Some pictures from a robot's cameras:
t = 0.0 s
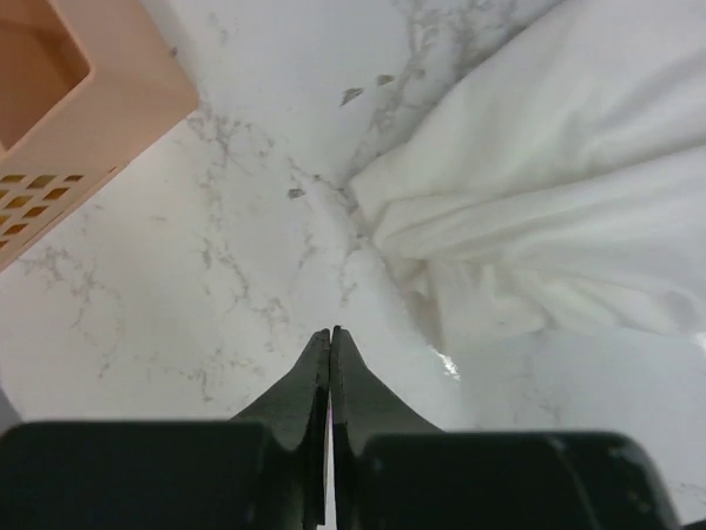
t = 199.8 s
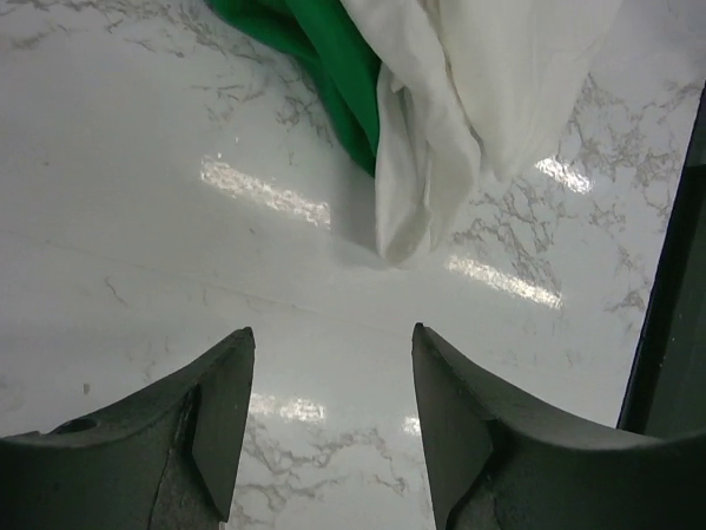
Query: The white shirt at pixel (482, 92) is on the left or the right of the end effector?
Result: Right for the white shirt at pixel (482, 92).
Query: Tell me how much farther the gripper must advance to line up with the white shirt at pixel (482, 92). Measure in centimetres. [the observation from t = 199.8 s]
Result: Approximately 10.8 cm.
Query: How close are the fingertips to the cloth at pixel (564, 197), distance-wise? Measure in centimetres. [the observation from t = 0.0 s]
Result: 14.6 cm, roughly.
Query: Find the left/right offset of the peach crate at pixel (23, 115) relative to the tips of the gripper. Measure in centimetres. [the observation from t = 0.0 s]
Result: It comes to 15.0 cm to the left.
